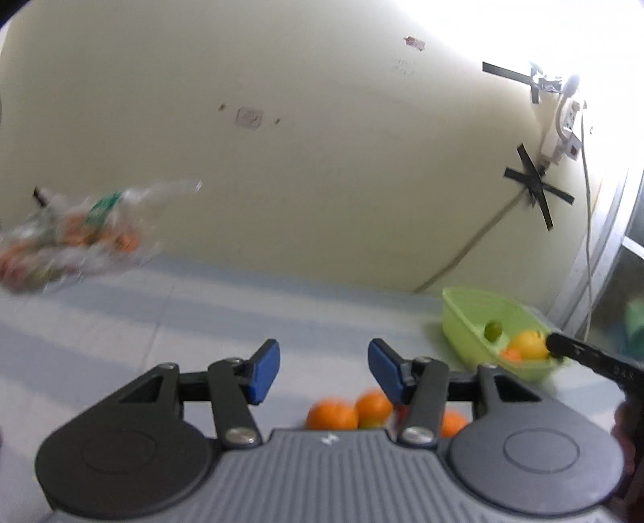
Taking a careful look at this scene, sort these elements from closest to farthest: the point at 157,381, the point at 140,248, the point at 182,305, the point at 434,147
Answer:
the point at 157,381 → the point at 182,305 → the point at 140,248 → the point at 434,147

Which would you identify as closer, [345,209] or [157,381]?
[157,381]

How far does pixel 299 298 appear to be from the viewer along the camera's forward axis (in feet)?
1.295

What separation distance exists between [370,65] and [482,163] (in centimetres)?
23.6

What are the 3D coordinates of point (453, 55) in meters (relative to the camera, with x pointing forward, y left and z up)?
(0.328, -0.186, 0.331)

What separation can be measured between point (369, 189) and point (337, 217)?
0.063 m

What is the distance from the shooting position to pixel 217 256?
42.5 centimetres

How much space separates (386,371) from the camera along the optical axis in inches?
4.60

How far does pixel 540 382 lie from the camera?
0.312 m

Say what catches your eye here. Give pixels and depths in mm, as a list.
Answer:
- striped table [121, 322]: 251 mm
- loose oranges [332, 412]: 195 mm

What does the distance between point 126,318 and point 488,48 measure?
24.58 inches

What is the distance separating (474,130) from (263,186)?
33.6 centimetres

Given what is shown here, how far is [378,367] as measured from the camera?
12.8cm

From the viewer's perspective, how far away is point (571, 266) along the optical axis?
56.1 centimetres

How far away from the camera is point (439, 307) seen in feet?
1.549

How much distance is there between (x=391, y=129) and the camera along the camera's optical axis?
1.240 ft

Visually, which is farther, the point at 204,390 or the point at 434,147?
the point at 434,147

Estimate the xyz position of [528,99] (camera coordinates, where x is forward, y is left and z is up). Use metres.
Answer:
(0.367, -0.349, 0.309)
